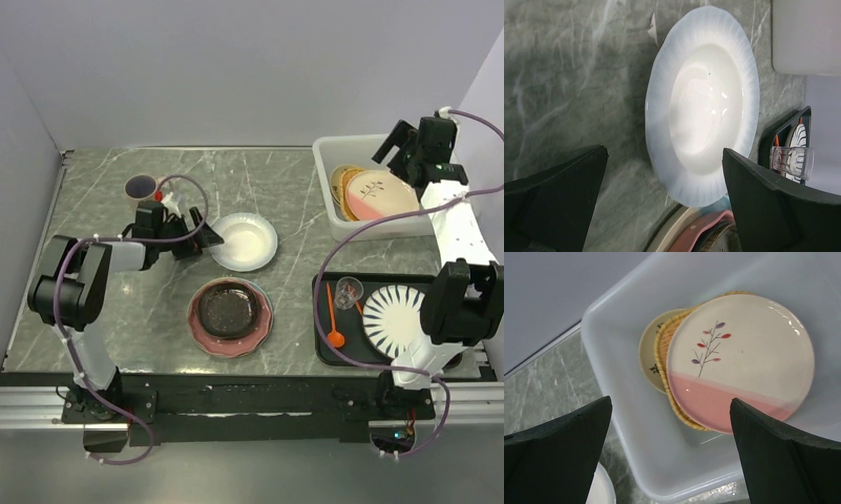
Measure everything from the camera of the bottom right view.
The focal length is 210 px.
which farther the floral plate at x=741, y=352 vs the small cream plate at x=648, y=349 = The small cream plate.
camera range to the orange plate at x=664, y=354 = 35 cm.
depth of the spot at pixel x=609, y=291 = 31 cm.
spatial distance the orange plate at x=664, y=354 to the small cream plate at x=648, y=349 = 3 cm.
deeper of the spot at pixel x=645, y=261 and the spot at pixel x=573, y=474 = The spot at pixel x=645, y=261.
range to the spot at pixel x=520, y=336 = 49 cm.
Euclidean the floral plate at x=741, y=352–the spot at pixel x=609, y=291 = 22 cm.
